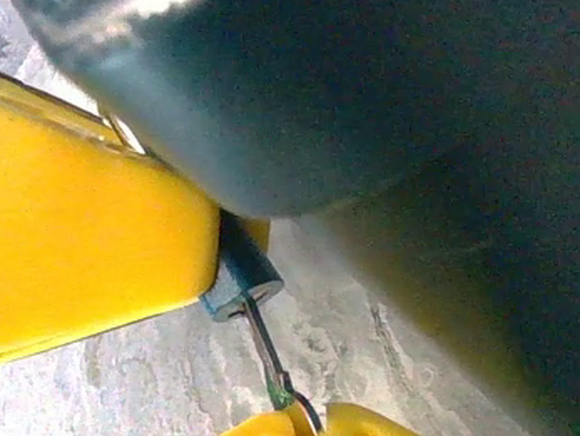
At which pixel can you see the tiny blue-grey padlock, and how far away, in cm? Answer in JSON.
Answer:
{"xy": [241, 273], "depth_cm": 9.5}

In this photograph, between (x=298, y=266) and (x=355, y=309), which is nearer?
(x=355, y=309)

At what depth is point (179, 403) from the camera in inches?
6.99

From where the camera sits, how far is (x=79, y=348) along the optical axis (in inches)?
9.34

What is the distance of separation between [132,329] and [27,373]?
76 mm

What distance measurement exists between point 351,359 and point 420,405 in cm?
2.1

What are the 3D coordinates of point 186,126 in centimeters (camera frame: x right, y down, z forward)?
(-0.7, -0.6, 4.2)

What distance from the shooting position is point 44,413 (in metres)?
0.235

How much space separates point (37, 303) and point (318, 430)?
39 millimetres

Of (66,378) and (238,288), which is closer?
(238,288)

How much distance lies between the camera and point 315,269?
0.524ft

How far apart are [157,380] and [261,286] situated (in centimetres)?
10.6

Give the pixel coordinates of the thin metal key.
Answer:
(271,363)

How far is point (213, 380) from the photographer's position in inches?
6.72

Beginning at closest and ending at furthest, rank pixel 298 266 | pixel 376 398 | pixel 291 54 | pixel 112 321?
pixel 291 54, pixel 112 321, pixel 376 398, pixel 298 266

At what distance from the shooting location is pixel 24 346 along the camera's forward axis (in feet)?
0.277

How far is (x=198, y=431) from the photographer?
166 mm

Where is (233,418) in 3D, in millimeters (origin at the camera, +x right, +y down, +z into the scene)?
(-14, 48, 159)

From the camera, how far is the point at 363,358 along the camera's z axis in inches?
5.35
